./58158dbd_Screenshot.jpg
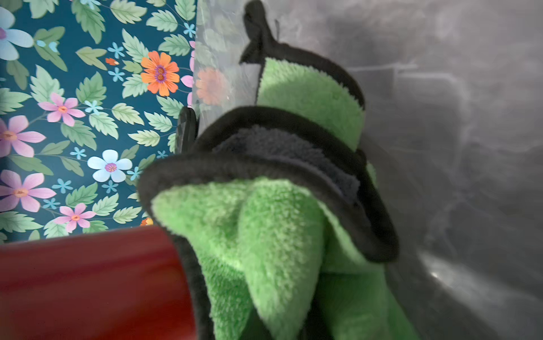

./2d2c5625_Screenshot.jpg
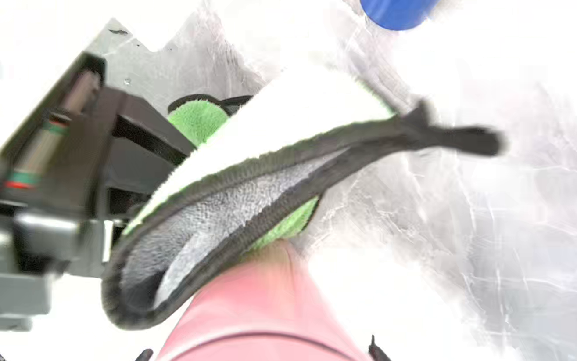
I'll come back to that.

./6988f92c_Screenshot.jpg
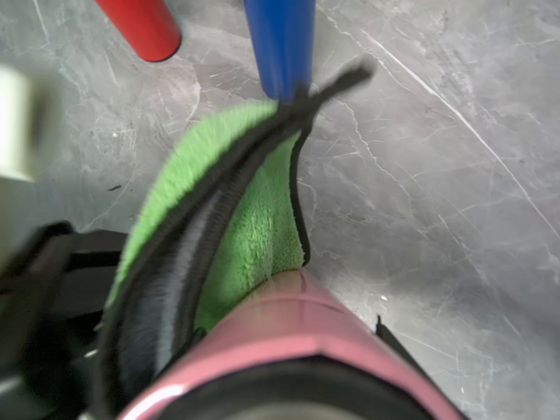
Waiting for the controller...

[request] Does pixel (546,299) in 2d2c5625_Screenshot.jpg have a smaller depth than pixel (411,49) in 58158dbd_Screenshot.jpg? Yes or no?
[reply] no
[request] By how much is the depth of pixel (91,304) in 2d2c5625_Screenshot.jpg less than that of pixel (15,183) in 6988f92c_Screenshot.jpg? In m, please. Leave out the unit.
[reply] 0.054
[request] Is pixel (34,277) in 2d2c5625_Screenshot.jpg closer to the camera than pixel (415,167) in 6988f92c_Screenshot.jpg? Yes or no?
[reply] yes
